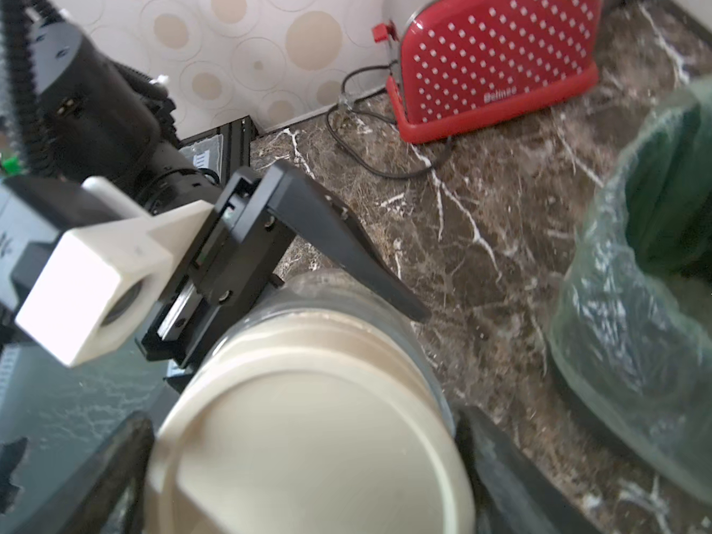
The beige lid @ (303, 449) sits 0.007 m from the gripper's fingertips.
